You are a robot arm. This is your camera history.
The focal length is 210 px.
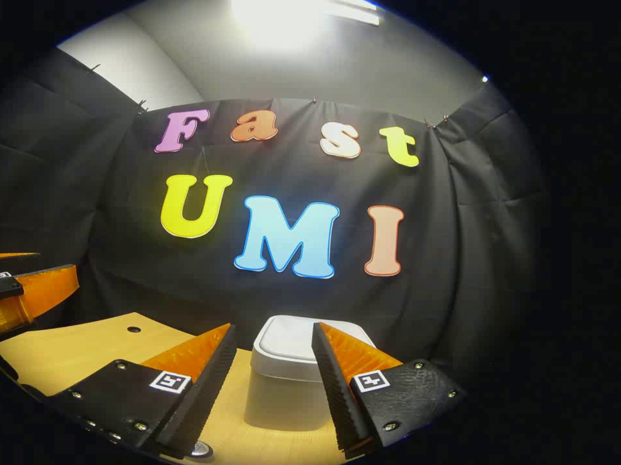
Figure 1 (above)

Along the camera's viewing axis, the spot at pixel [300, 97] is 91.2 cm out.
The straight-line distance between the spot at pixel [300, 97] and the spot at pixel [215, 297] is 119.0 cm.
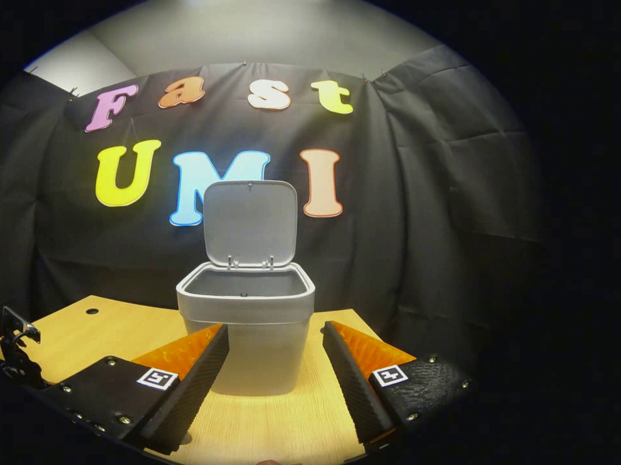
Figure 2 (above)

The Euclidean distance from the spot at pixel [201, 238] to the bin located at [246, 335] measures 49.5 cm.
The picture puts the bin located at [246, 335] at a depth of 23.8 cm.
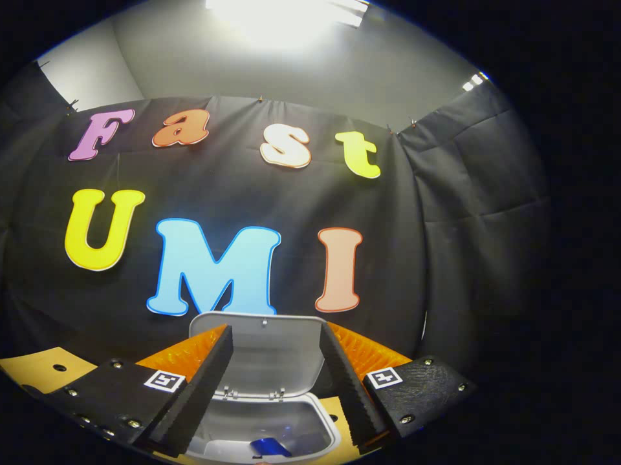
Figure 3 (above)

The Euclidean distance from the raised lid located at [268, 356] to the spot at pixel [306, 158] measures 64.1 cm.
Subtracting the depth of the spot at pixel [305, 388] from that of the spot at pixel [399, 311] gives 36.9 cm.
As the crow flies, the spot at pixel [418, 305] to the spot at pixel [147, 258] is 88.4 cm.
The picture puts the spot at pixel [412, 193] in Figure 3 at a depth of 75.2 cm.
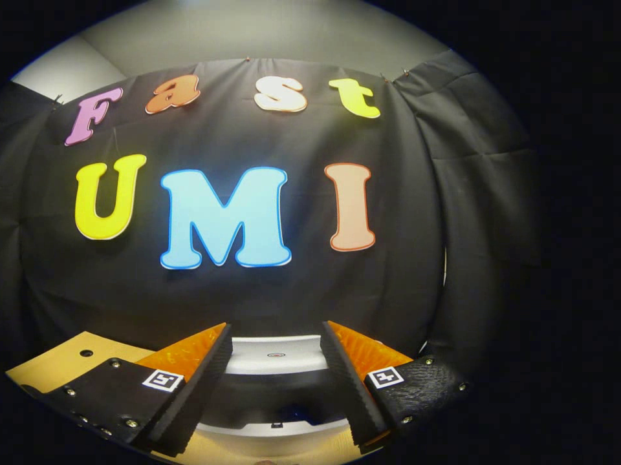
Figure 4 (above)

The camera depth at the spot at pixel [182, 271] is 45.2 cm.
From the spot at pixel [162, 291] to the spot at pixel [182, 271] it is 9.4 cm.
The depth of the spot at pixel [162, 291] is 43.3 cm.
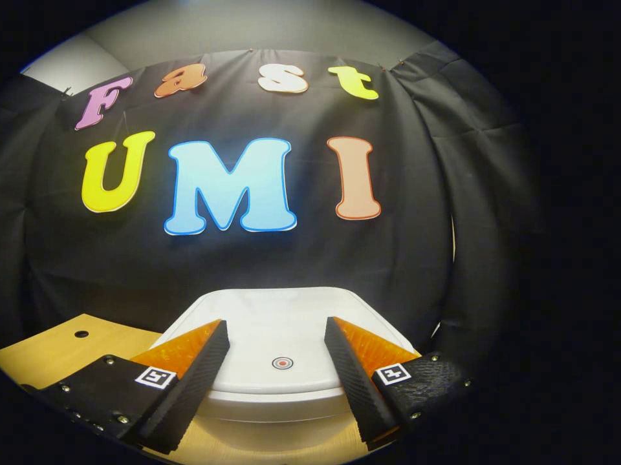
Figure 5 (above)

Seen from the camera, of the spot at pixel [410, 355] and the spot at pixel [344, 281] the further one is the spot at pixel [344, 281].
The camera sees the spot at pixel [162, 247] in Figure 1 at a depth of 63.7 cm.
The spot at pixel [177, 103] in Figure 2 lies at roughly 54.8 cm from the camera.
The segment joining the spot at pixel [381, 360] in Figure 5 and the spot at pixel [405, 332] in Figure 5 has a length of 69.3 cm.
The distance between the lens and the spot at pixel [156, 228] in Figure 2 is 56.3 cm.
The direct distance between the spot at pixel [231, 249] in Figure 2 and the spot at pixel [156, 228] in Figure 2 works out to 39.2 cm.
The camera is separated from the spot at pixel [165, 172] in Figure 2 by 56.1 cm.
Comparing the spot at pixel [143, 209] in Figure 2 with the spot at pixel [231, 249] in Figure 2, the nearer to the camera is the spot at pixel [231, 249] in Figure 2.
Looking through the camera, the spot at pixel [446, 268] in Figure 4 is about 60.8 cm away.
